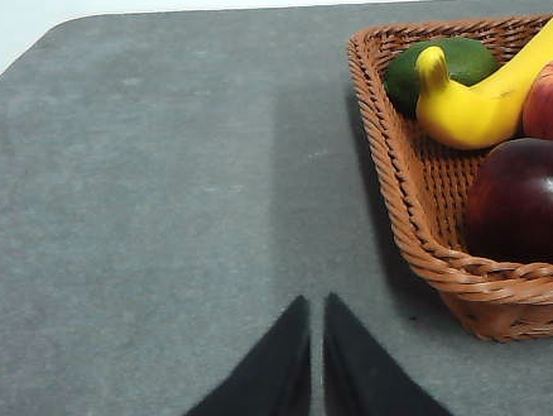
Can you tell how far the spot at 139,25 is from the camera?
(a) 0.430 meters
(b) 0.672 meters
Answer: b
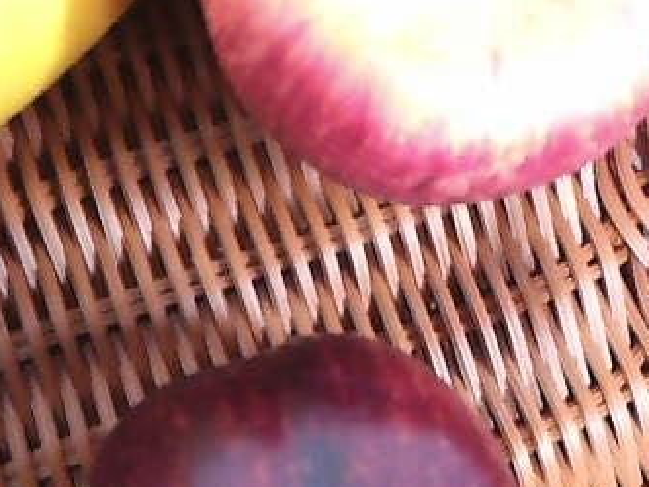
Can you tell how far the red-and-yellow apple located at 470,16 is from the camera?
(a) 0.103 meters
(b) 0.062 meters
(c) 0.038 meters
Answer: a
